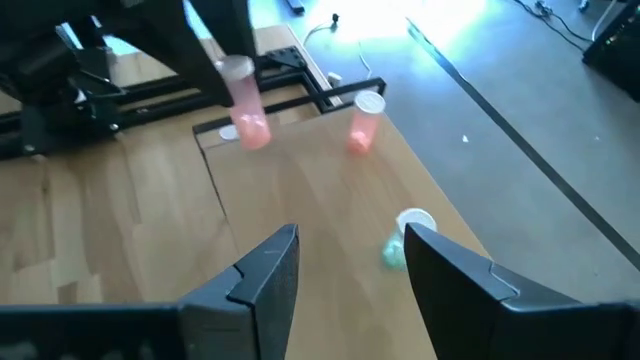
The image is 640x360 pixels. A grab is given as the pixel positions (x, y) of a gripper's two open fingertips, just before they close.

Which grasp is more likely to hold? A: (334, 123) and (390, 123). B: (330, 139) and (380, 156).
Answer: A

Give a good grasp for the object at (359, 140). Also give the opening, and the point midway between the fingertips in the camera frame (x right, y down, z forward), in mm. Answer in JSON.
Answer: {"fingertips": [[339, 116], [386, 131]], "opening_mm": 48, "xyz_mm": [35, -54, 315]}

